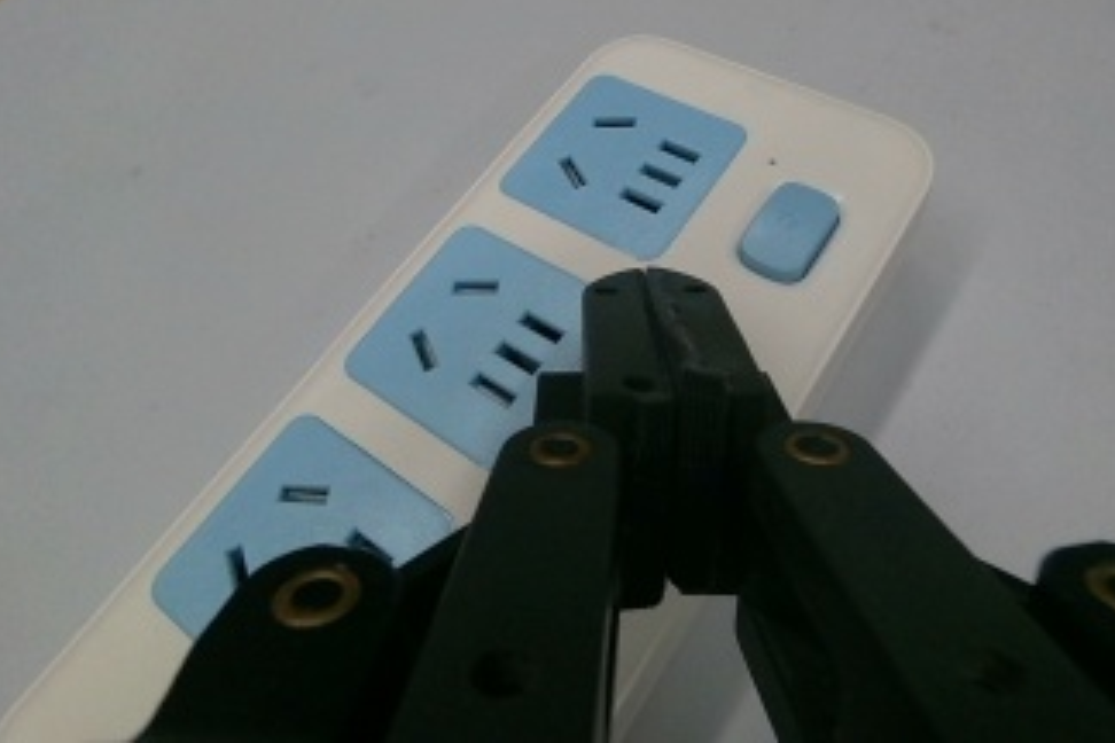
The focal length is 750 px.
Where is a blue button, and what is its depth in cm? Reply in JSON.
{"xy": [796, 218], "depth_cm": 12.3}
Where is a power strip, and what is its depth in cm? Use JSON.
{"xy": [696, 166], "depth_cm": 13.3}
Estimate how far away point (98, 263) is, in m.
0.179
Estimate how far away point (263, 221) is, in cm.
17.9
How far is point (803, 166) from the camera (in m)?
0.131
